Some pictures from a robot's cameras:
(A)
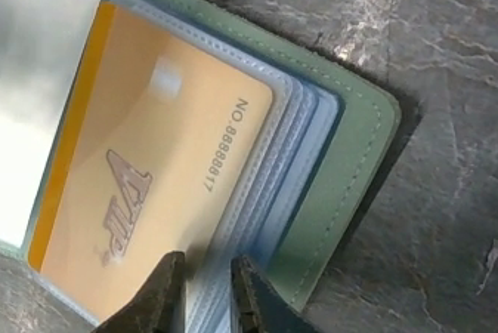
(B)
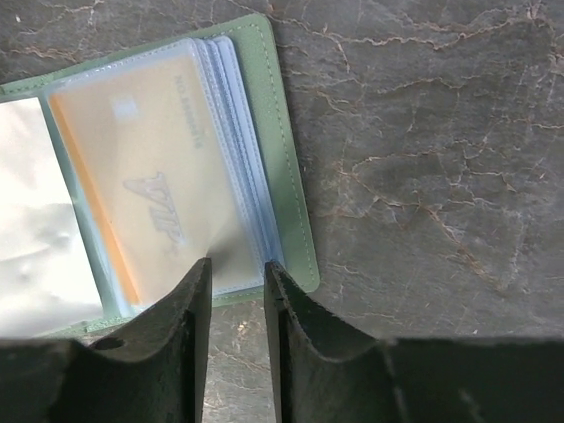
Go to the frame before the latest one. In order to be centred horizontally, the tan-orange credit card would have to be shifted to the right.
